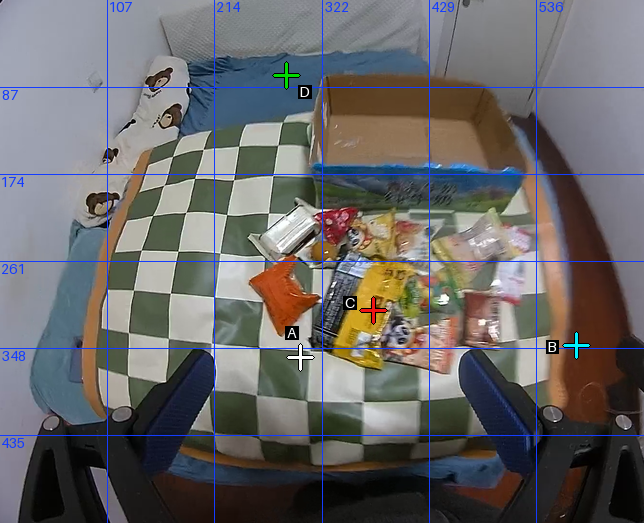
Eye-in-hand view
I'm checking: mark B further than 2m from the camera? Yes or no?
no
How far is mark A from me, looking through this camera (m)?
0.390
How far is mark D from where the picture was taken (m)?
1.154
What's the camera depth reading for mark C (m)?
0.375
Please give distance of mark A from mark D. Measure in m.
1.254
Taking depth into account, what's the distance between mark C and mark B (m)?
1.468
